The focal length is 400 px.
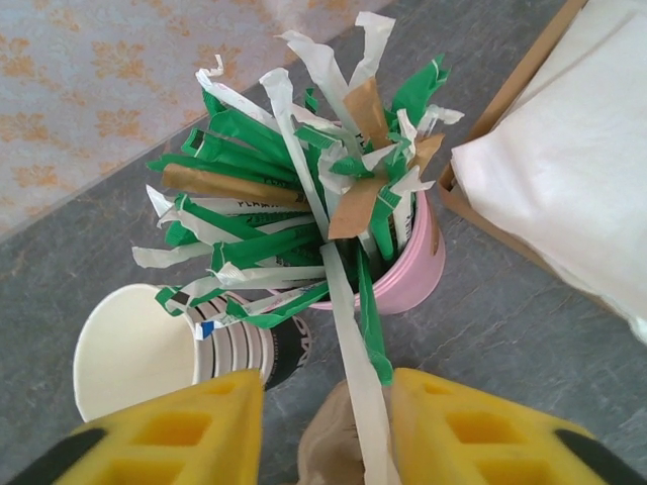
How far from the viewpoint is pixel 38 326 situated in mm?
499

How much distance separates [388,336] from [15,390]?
0.482 meters

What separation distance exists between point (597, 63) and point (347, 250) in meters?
0.260

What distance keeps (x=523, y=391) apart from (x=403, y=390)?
26.6cm

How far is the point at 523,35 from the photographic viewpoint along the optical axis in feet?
1.141

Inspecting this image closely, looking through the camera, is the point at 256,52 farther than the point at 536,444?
Yes

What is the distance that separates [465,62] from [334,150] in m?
0.285

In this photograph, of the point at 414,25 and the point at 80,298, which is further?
the point at 80,298

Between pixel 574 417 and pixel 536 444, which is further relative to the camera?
pixel 574 417

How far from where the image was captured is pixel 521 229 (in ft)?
0.881

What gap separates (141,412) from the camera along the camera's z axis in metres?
0.069

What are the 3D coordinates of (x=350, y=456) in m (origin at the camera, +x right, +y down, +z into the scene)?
(0.018, 0.170, 0.307)

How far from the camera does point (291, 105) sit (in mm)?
149

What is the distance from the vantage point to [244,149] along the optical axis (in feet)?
0.710

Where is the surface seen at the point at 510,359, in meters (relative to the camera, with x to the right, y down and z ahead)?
(0.141, 0.093, 0.305)

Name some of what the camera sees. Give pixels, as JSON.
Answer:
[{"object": "straw holder", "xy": [414, 275]}]

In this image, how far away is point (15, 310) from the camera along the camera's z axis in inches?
20.52

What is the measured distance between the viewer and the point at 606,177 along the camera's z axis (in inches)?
10.97
